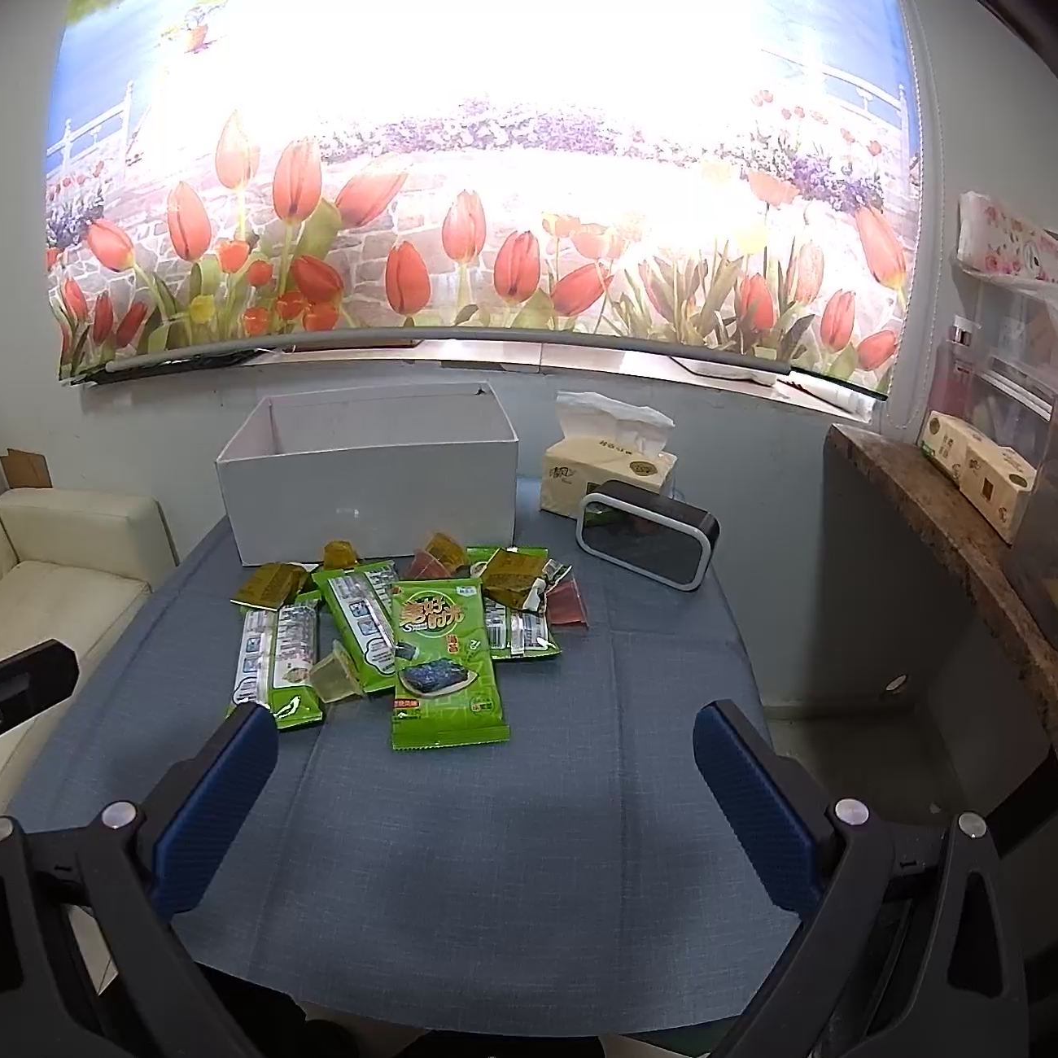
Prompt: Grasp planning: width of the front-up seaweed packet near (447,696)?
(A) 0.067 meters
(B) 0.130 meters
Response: A

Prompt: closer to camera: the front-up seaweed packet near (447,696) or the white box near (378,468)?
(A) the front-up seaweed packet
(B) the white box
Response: A

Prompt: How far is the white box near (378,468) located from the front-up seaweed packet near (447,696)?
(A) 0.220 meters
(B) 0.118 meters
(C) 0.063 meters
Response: A

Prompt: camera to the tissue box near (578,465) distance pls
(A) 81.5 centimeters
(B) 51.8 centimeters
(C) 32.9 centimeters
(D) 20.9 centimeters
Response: B

